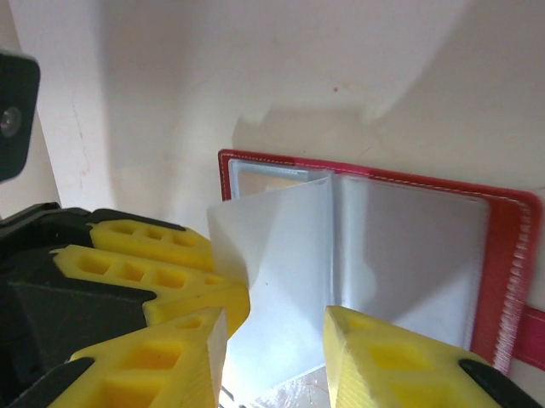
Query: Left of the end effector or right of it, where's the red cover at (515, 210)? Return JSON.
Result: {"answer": "right"}
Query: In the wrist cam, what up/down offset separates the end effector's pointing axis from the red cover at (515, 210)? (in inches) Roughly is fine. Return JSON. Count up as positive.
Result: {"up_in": 1}
